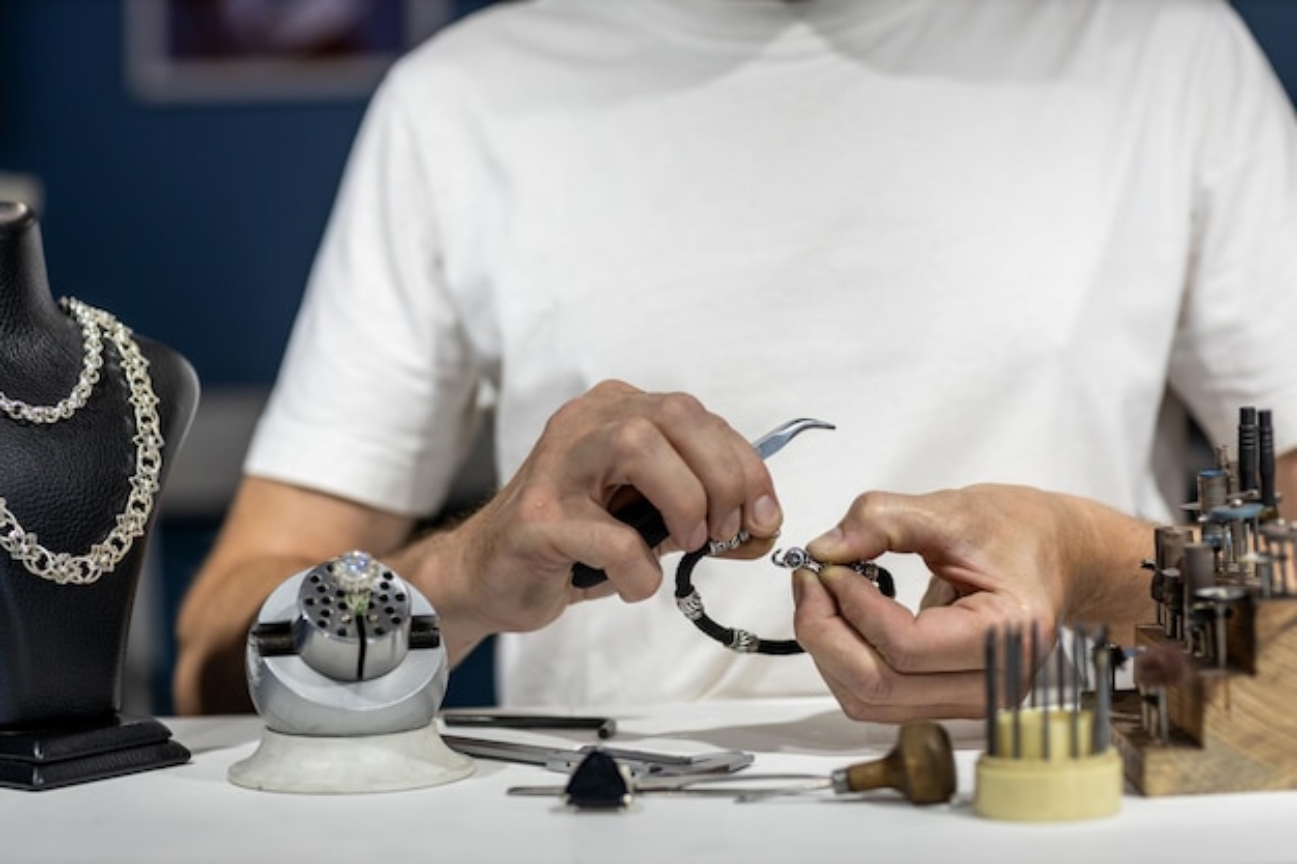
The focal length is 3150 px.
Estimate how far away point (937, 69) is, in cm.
155.9
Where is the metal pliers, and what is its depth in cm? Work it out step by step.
Pixel: (655, 521)
Edges: (572, 574), (823, 421)
Apparent span = sqrt((823 - 572)^2 + (574 - 421)^2) = 294 px
Physical span: about 11.1 cm
Distance from the camera = focal length * physical span / apparent span = 3150 * 11.1 / 294 = 118.9 cm
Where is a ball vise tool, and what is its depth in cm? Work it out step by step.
Pixel: (347, 684)
Edges: (340, 556), (353, 790)
Apparent span = sqrt((353 - 340)^2 + (790 - 556)^2) = 234 px
Physical span: about 8.2 cm
Distance from the camera = focal length * physical span / apparent span = 3150 * 8.2 / 234 = 110.4 cm
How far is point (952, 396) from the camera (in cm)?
148.6
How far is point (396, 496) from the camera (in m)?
1.586
